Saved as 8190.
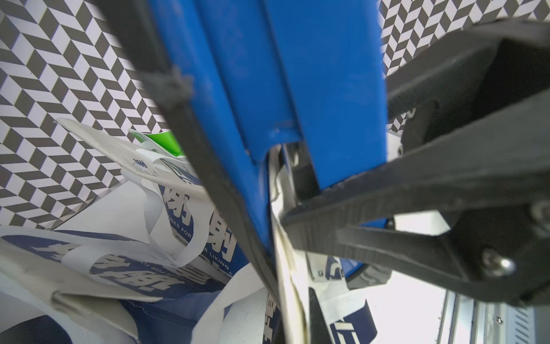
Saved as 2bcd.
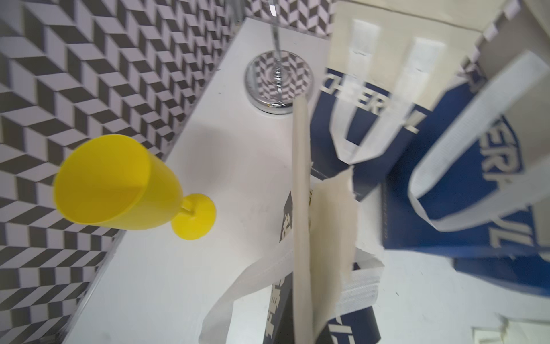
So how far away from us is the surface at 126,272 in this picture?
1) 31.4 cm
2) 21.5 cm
1) 31.4 cm
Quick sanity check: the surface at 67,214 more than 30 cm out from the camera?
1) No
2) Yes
1) No
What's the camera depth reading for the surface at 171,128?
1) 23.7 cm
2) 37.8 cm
2) 37.8 cm
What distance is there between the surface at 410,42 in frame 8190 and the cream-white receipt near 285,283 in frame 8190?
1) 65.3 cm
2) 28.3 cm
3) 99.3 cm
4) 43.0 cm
1) 65.3 cm
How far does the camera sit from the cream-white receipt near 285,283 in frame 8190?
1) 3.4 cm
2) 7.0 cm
2) 7.0 cm
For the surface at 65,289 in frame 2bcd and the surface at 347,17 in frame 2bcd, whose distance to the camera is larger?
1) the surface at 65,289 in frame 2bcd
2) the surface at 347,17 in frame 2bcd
1) the surface at 65,289 in frame 2bcd
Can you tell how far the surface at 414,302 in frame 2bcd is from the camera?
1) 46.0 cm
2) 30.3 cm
2) 30.3 cm
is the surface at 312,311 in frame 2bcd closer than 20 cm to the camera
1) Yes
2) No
1) Yes
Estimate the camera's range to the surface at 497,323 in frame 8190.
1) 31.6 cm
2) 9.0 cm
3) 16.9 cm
1) 31.6 cm
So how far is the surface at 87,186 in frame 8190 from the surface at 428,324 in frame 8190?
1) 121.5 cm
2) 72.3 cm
2) 72.3 cm
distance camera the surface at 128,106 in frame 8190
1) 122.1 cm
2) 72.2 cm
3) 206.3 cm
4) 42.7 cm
4) 42.7 cm
